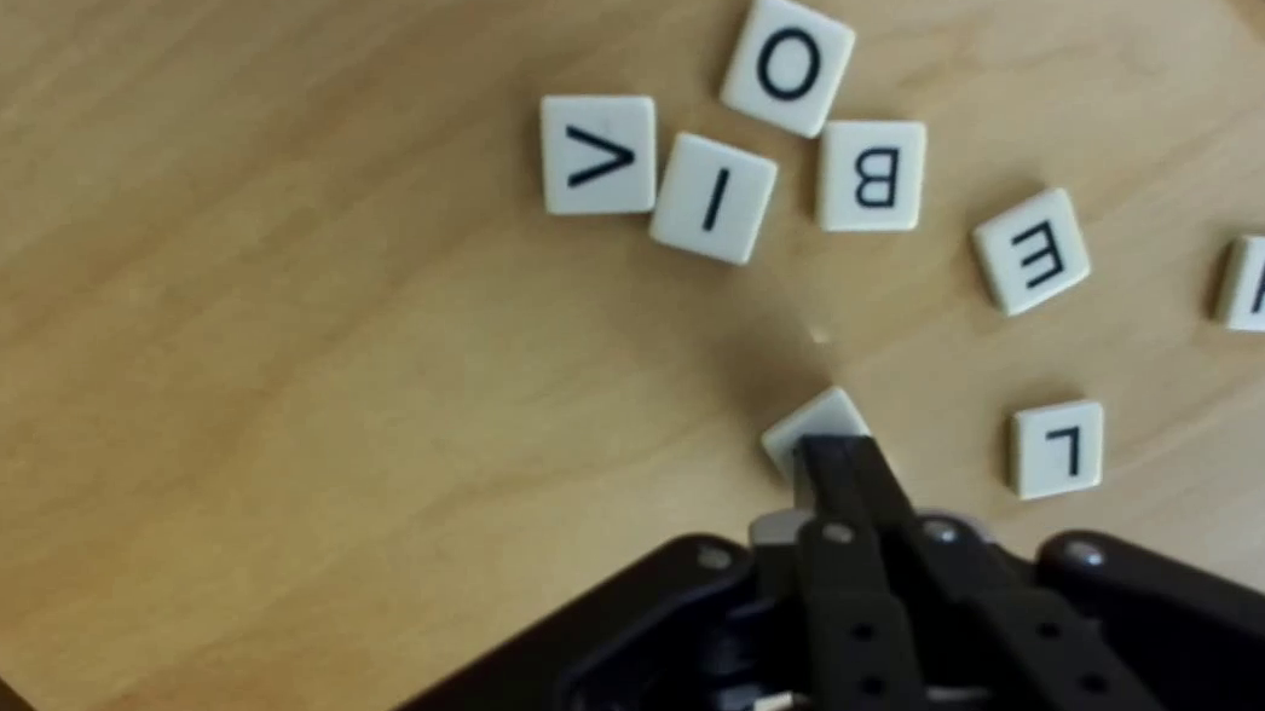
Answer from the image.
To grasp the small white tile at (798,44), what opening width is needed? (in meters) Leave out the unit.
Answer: 0.018
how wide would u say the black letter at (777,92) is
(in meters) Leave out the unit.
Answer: 0.010
